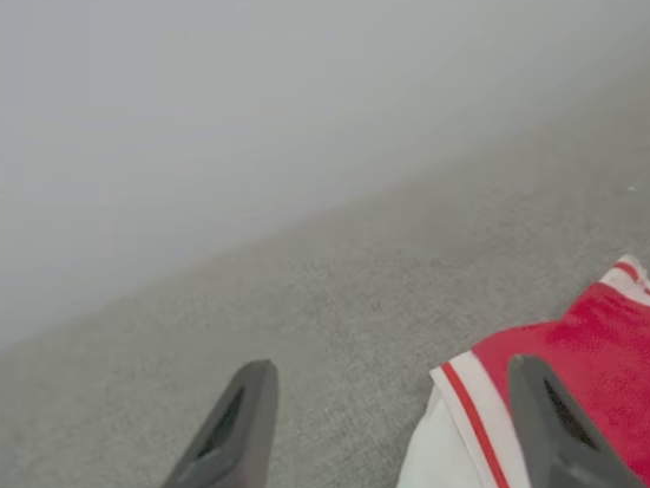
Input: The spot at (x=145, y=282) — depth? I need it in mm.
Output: 395 mm.
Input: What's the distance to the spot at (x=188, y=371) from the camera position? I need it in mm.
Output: 268 mm.
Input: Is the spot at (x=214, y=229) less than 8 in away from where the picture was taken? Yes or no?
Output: No.
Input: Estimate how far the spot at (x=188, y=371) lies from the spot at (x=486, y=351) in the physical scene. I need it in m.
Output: 0.133 m.
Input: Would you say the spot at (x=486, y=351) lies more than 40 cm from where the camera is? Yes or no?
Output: No.
